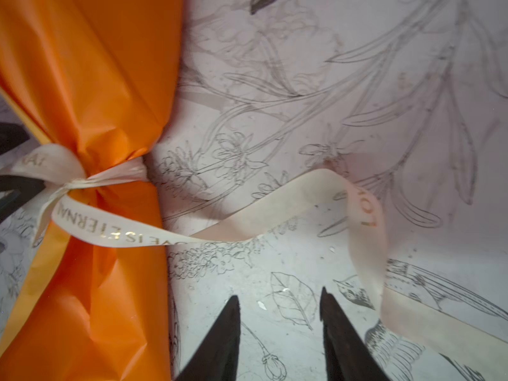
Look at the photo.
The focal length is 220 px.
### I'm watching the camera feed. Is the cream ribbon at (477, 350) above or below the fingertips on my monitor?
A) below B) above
A

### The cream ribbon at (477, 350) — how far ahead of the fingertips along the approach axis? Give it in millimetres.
16 millimetres

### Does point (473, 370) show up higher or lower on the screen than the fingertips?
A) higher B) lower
B

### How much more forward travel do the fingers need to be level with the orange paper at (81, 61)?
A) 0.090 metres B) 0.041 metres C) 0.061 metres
A

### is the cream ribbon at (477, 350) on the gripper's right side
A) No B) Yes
B

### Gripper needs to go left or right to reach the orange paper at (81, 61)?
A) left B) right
A

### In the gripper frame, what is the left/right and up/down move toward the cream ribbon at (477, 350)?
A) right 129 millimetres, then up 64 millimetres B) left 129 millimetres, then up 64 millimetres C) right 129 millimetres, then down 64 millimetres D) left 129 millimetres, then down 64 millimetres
C

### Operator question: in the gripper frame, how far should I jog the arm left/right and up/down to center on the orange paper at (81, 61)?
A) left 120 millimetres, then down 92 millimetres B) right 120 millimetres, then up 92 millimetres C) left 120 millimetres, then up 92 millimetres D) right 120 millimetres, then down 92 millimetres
C

